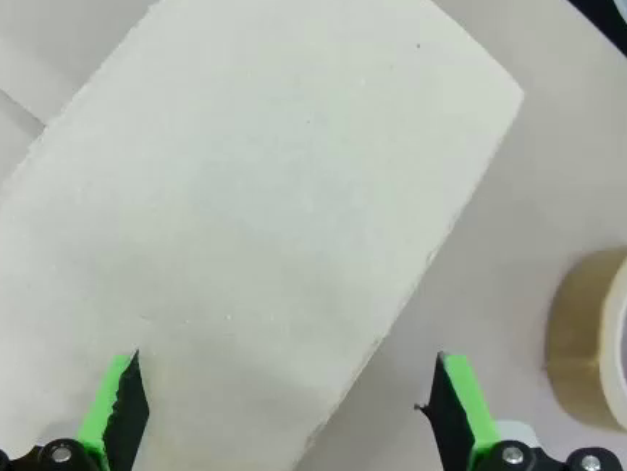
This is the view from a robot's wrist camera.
(1) Depth check: which is nearer the camera, pixel x=451, y=444 or pixel x=598, y=83?
(A) pixel x=451, y=444 (B) pixel x=598, y=83
Solution: A
(2) Is pixel x=574, y=309 or is pixel x=322, y=157 the farther one from the camera?
(A) pixel x=574, y=309 (B) pixel x=322, y=157
Solution: A
(3) For this image, determine the depth of pixel x=220, y=197.
(A) 10.7 in (B) 32.2 in (C) 6.2 in (D) 18.6 in
Solution: C
(4) Taking depth into account, what's the distance between pixel x=451, y=444 and pixel x=220, y=197?
(A) 2.1 in (B) 1.2 in (C) 3.8 in (D) 6.8 in
Solution: C
